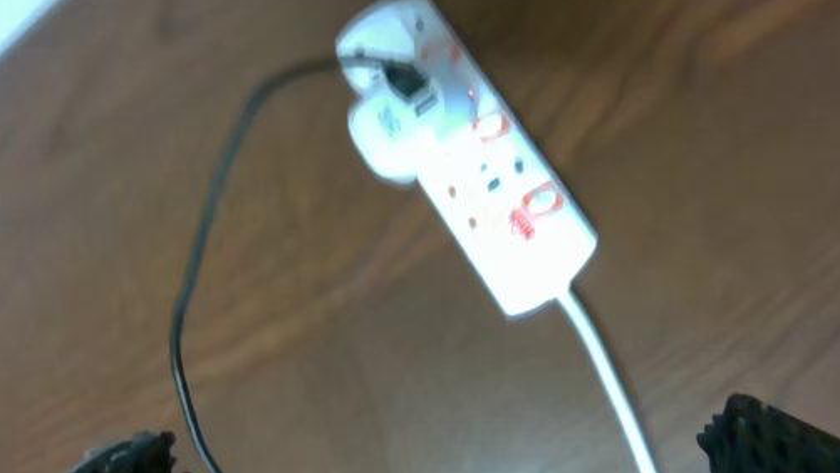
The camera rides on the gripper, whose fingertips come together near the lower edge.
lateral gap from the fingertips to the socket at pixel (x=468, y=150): right: 0.025 m
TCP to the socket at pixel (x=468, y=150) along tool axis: 0.247 m
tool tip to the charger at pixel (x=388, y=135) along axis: 0.228 m
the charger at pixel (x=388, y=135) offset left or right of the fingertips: left: 0.020 m
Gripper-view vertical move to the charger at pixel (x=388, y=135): up
